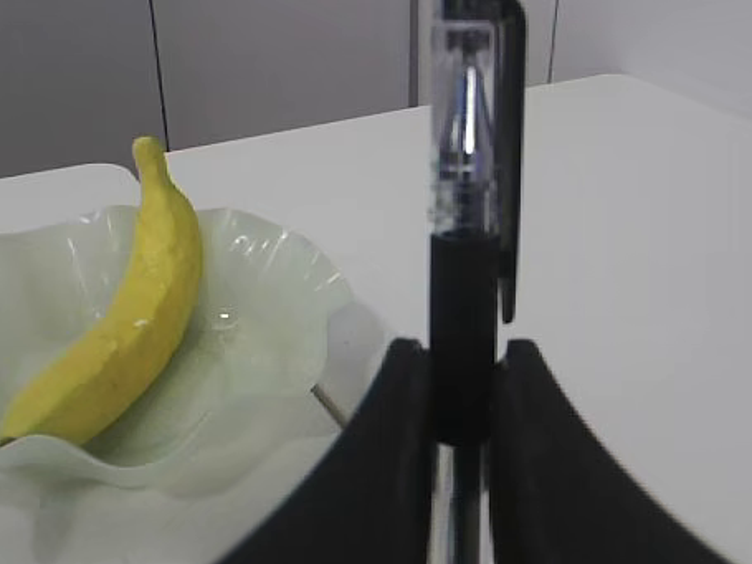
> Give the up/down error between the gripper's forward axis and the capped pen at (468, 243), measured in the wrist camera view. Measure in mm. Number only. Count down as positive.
-24
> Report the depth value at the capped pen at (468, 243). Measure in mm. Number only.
105
